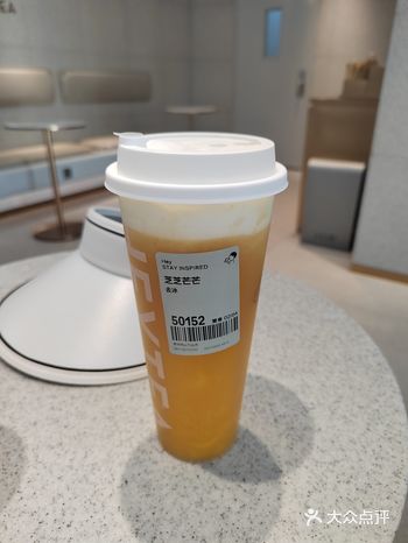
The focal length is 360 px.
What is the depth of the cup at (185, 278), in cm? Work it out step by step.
Opposite edges: (196, 132), (196, 461)
Actual size ≈ 20.9 cm
Apparent size = 461 − 132 = 329 px
Depth = focal length × actual size / apparent size = 360 × 20.9 / 329 = 22.9 cm
